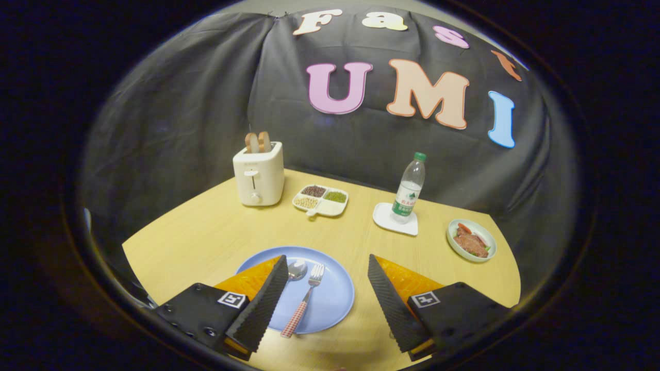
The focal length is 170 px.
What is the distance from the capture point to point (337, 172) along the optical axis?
767mm

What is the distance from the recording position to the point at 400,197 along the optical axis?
44.0 cm

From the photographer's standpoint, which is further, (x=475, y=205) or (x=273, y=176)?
(x=475, y=205)

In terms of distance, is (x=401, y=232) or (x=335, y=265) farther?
(x=401, y=232)

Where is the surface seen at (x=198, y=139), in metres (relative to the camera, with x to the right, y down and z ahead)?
(-0.690, -0.310, 0.614)

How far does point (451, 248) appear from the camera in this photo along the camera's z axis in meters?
0.363

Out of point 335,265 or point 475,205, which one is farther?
point 475,205

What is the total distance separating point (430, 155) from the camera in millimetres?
591

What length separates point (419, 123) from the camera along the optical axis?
1.805 ft

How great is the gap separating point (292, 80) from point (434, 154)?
29.75 inches

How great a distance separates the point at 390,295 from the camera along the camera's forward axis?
0.261ft

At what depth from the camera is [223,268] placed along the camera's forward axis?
255 millimetres

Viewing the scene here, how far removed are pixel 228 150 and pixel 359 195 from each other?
0.763 metres

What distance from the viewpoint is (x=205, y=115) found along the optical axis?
586mm

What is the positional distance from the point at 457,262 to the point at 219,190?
0.809 meters

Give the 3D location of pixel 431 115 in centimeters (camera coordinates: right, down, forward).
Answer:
(38.3, -34.5, 51.7)

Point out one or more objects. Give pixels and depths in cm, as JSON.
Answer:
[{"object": "spoon", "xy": [297, 269], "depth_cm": 28.3}, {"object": "blue plate", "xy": [335, 299], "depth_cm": 23.2}, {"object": "fork", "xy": [305, 299], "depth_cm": 22.7}]

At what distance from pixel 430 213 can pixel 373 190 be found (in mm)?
245
